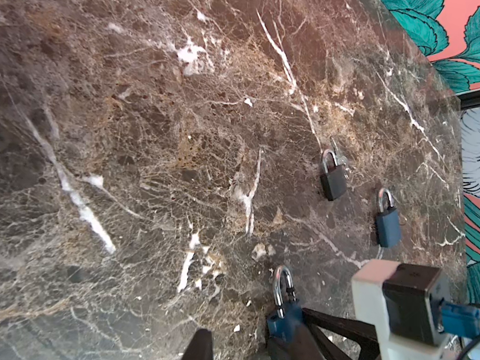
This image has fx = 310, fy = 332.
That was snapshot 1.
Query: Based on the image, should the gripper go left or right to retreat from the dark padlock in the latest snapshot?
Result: Left.
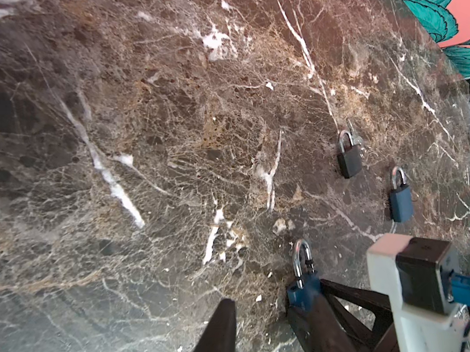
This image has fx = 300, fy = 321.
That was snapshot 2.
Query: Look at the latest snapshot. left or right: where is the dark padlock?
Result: Right.
